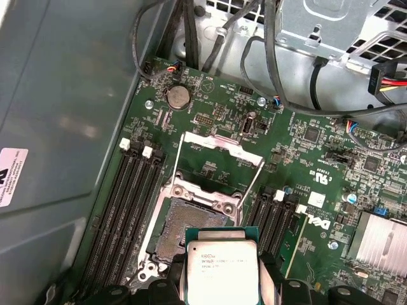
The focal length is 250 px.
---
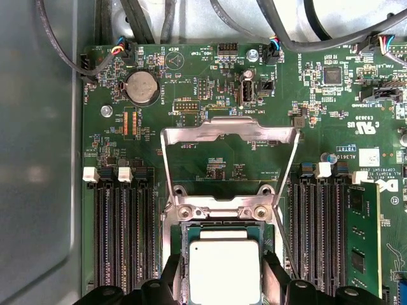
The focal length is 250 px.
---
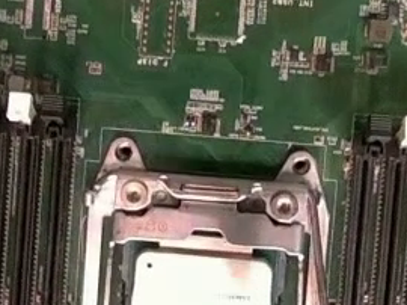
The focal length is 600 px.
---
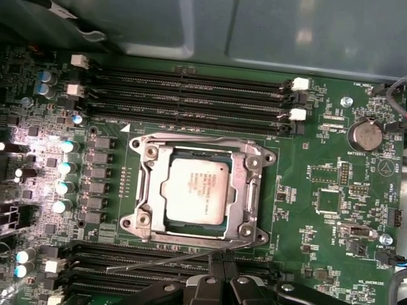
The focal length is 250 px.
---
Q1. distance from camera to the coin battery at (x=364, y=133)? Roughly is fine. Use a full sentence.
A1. The coin battery at (x=364, y=133) lies at roughly 0.17 metres from the camera.

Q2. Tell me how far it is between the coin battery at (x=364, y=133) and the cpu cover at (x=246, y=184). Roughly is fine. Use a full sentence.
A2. Measured in 3D, the distance from the coin battery at (x=364, y=133) to the cpu cover at (x=246, y=184) is 0.09 metres.

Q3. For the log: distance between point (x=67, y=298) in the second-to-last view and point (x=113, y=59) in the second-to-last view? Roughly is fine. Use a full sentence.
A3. A straight line from point (x=67, y=298) in the second-to-last view to point (x=113, y=59) in the second-to-last view would be 0.08 metres long.

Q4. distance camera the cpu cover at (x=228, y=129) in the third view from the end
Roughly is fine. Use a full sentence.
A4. The camera is separated from the cpu cover at (x=228, y=129) in the third view from the end by 0.16 metres.

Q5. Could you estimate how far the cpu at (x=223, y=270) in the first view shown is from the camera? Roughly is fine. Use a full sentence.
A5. The depth of the cpu at (x=223, y=270) in the first view shown is 0.14 metres.

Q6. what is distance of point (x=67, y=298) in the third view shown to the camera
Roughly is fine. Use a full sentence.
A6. Point (x=67, y=298) in the third view shown lies at roughly 0.19 metres from the camera.

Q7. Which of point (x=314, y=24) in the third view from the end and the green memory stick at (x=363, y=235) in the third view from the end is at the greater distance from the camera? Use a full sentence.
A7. Between point (x=314, y=24) in the third view from the end and the green memory stick at (x=363, y=235) in the third view from the end, the greater distance from the camera belongs to point (x=314, y=24) in the third view from the end.

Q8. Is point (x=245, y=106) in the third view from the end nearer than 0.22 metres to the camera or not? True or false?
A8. true

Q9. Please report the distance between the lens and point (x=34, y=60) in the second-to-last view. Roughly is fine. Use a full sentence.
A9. From where the picture was taken, point (x=34, y=60) in the second-to-last view is about 0.19 metres away.

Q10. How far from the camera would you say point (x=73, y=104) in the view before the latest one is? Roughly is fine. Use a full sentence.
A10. From where the picture was taken, point (x=73, y=104) in the view before the latest one is about 0.19 metres away.

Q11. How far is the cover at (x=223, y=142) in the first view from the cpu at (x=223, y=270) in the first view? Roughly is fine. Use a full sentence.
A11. The straight-line distance between the cover at (x=223, y=142) in the first view and the cpu at (x=223, y=270) in the first view is 0.11 metres.

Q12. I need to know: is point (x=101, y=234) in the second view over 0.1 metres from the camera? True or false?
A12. true

